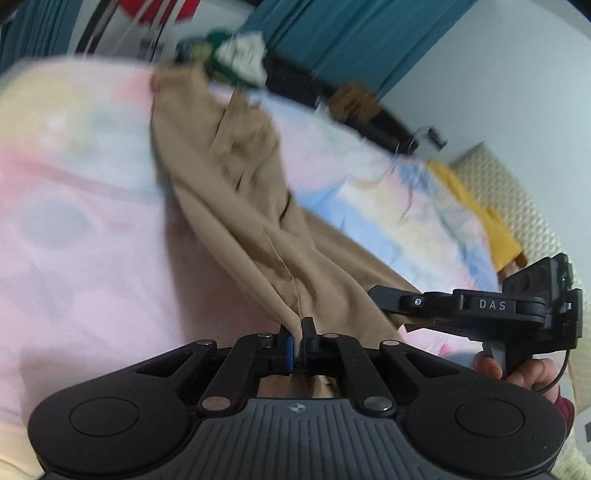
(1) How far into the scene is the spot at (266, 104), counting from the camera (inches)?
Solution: 26.1
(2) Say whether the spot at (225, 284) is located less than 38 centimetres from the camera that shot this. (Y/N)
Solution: Y.
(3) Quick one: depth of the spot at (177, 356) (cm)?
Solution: 8.6
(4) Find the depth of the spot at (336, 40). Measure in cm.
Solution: 146.5
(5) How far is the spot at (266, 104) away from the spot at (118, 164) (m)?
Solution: 0.496
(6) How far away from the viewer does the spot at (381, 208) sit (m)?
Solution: 0.742
